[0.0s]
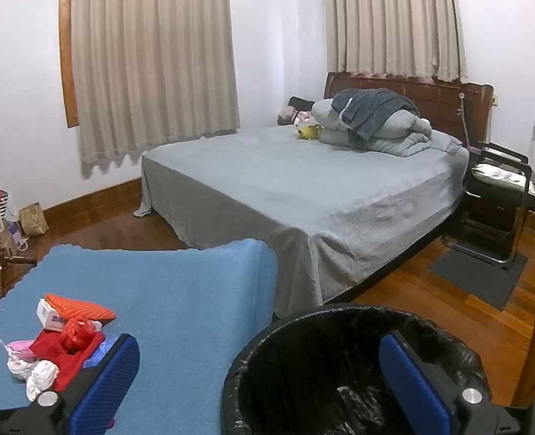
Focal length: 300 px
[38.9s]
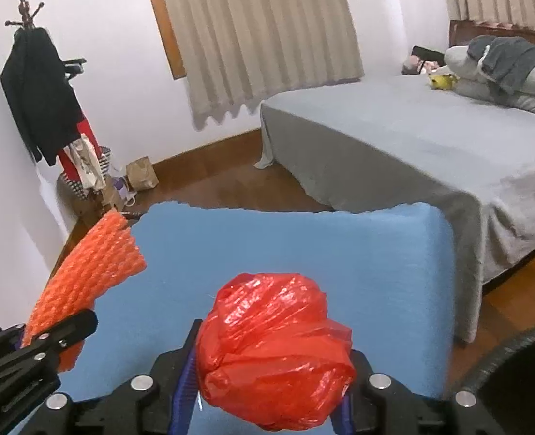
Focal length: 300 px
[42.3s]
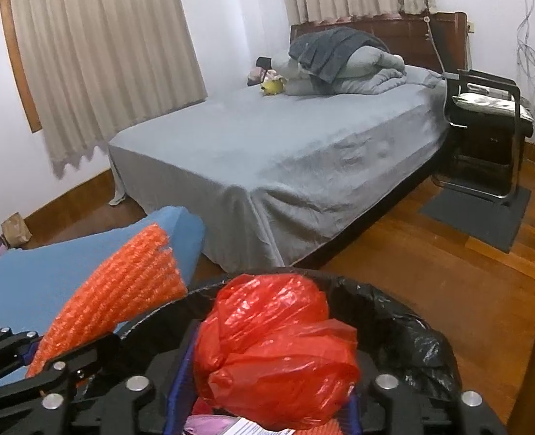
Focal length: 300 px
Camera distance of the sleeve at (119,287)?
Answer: about 0.5 feet
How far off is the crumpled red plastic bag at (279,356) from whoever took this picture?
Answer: about 0.3 feet
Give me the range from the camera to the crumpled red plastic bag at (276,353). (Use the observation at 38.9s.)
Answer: about 0.3 feet
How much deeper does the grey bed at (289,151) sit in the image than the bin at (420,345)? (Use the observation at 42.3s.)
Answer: about 2.1 feet
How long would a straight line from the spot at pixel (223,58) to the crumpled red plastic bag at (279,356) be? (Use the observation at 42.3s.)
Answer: about 11.0 feet
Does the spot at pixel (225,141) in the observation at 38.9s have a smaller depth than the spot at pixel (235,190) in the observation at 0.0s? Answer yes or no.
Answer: no
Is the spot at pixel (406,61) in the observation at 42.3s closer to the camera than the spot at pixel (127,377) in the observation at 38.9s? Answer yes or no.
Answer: no
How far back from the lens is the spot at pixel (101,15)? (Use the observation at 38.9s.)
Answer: about 5.6 feet
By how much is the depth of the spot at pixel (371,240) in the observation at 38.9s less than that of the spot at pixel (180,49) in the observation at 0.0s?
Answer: 6.5 feet
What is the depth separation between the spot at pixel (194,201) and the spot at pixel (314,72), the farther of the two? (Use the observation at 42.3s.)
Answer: about 1.6 feet
